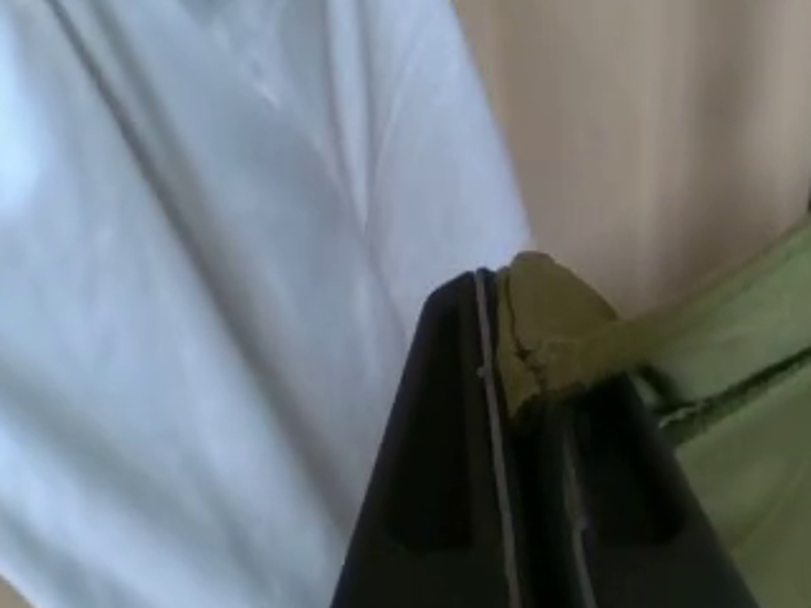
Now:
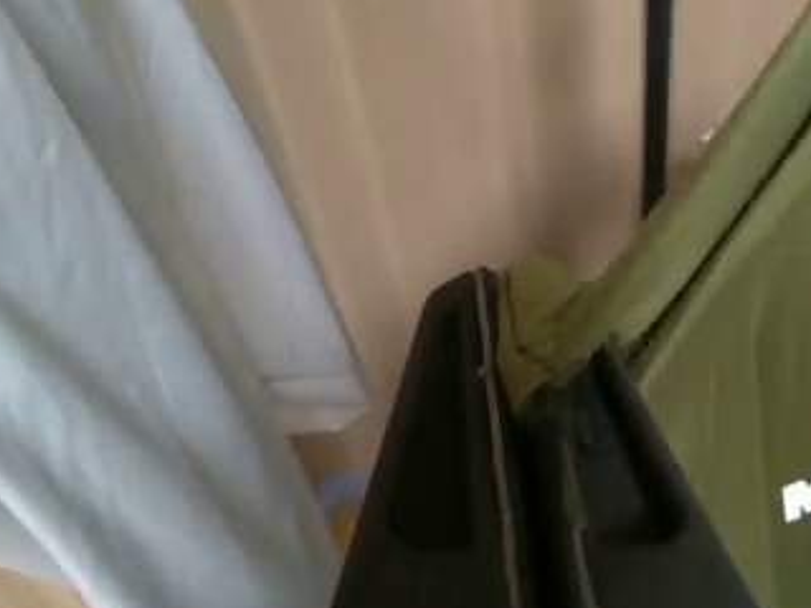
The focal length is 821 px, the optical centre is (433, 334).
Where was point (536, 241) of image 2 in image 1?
[672, 285]
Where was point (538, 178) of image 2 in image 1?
[684, 221]
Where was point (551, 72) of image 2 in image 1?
[712, 112]
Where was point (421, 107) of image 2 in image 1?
[572, 139]
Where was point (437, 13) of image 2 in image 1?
[601, 45]
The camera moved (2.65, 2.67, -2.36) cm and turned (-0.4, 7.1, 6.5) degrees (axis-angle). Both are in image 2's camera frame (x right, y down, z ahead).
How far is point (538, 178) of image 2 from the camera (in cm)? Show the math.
Same point in image 1: (684, 221)
Lens distortion: small
Corrected for the turn = (684, 221) rotated by (0.4, -7.1, -6.5) degrees = (563, 197)
Parallax in x = 563 - 538 = 25 px
Pixels from centre = 563 - 433 = 130 px
Depth = (focal length * move right - pixels from centre * move ahead) / parallax = (821 * 2.65 - 130 * (-2.36)) / 25 = (2175.65 - (-306.8)) / 25 = 2482.45 / 25 = 99.3 cm
